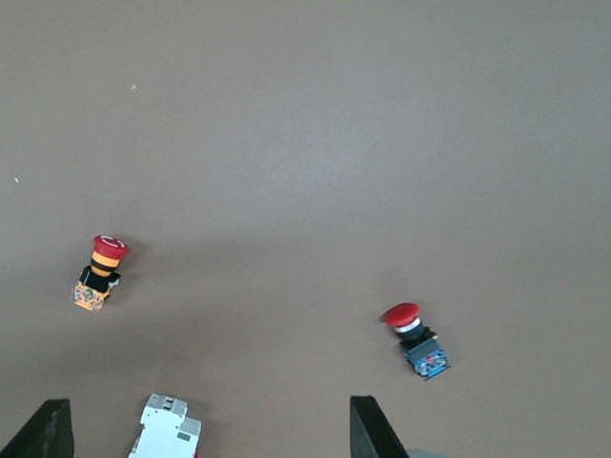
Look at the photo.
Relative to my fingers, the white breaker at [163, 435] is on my left.
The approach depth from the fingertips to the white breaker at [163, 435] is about 32.6 centimeters.
